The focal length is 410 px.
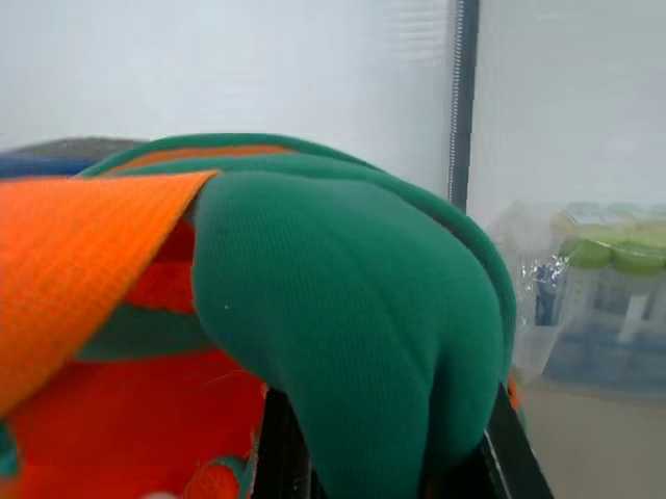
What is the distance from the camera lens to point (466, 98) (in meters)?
0.708

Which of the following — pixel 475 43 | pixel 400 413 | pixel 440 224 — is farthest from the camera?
pixel 475 43

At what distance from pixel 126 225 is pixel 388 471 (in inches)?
2.05

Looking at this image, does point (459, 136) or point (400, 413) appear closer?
point (400, 413)

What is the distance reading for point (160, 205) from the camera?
63 millimetres

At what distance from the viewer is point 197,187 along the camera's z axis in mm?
65

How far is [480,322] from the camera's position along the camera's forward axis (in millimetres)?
60

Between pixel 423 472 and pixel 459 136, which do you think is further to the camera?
pixel 459 136

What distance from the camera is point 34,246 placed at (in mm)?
61

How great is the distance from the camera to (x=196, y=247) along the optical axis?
60mm

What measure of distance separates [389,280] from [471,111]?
743 mm

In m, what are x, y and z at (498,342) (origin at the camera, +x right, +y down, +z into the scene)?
(0.026, 0.014, 0.062)

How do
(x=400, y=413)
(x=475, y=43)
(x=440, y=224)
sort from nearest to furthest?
(x=400, y=413) < (x=440, y=224) < (x=475, y=43)

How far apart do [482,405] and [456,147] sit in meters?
0.748

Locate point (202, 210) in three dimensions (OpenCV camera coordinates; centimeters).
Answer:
(-1.9, -0.6, 6.1)

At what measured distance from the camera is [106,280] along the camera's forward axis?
61 millimetres

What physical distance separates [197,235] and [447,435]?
4.6 cm

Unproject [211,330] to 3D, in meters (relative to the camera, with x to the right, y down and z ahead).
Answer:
(-0.017, 0.012, 0.061)

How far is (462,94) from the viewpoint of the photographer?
0.707m

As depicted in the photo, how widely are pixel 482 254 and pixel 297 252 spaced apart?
0.118ft

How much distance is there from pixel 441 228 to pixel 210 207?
0.040 metres

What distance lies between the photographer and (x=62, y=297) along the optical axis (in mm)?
60

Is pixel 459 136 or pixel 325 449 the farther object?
pixel 459 136
